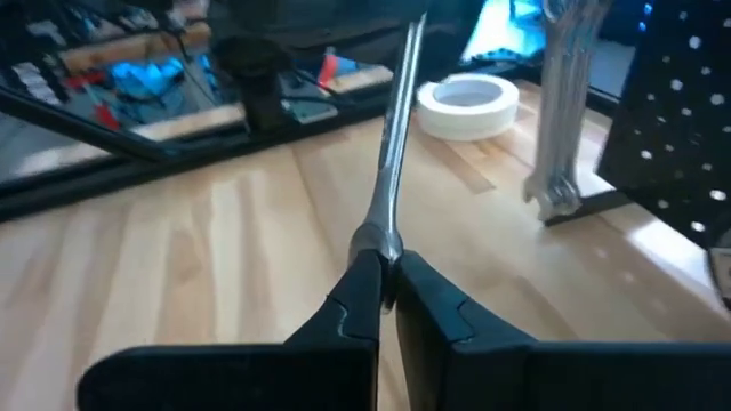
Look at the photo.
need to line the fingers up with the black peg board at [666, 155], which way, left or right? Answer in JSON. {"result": "right"}
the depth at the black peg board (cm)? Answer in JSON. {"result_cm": 24.7}
